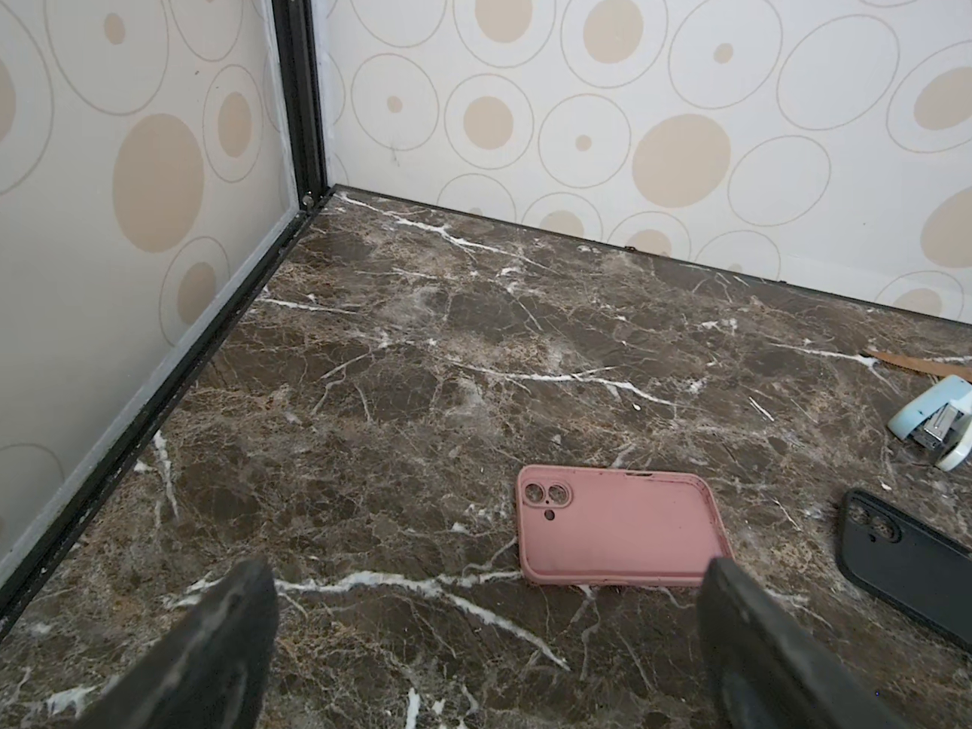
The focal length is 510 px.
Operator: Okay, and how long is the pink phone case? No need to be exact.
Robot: Somewhere around 15 centimetres.
